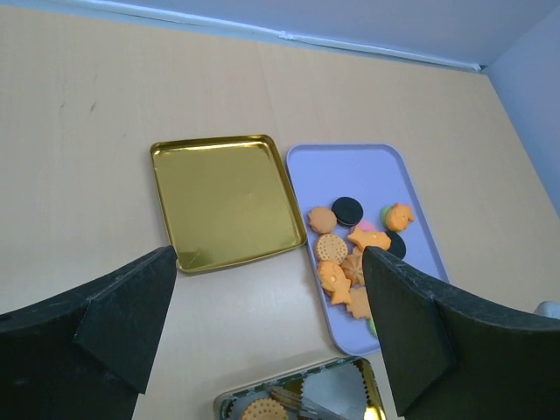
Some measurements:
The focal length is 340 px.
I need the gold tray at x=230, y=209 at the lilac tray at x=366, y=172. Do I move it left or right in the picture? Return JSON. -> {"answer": "right"}
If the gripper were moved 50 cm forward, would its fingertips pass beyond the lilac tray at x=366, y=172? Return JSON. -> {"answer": true}
